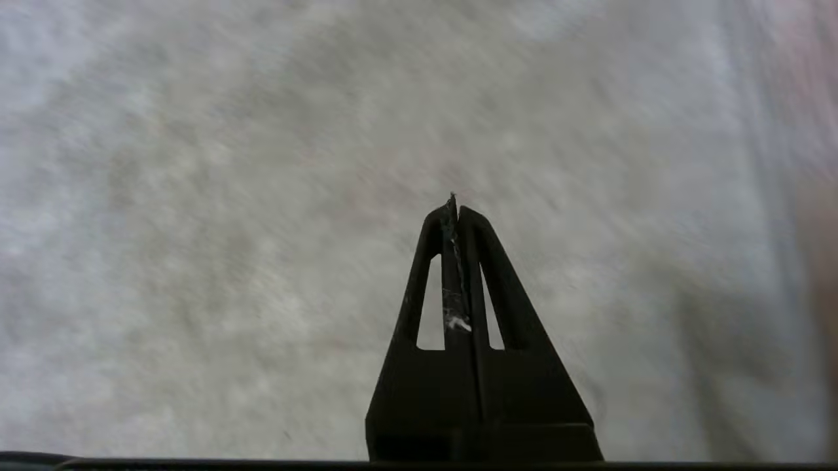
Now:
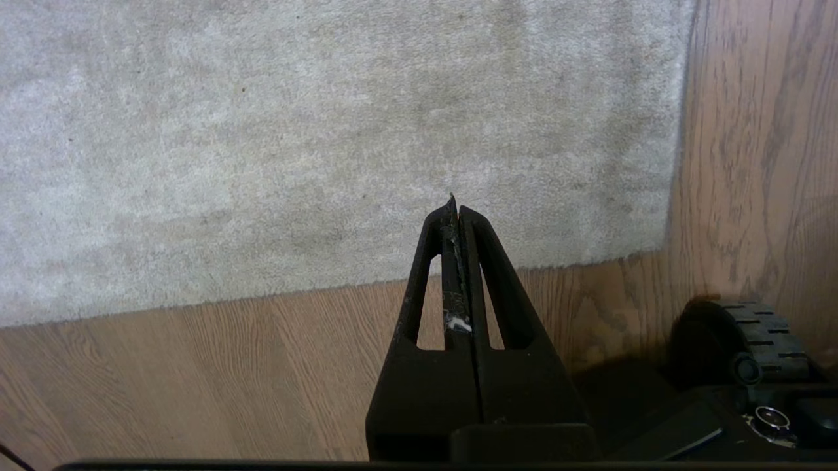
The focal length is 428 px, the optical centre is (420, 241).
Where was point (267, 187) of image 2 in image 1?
out of view
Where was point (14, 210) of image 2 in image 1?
out of view
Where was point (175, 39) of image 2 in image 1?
[233, 392]
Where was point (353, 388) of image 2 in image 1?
out of view
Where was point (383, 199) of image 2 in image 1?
out of view
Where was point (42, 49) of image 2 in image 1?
[145, 395]
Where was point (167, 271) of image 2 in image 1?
out of view
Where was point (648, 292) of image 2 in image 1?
out of view
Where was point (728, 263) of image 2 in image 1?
out of view
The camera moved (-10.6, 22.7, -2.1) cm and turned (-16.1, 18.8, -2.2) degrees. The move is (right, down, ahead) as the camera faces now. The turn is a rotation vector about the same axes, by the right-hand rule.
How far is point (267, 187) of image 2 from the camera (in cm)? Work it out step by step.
Match in image 1: out of view, so can't triangulate
Depth by eye ≈ 47.1 cm
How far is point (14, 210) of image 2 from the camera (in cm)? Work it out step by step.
Match in image 1: out of view, so can't triangulate
Depth by eye ≈ 49.0 cm
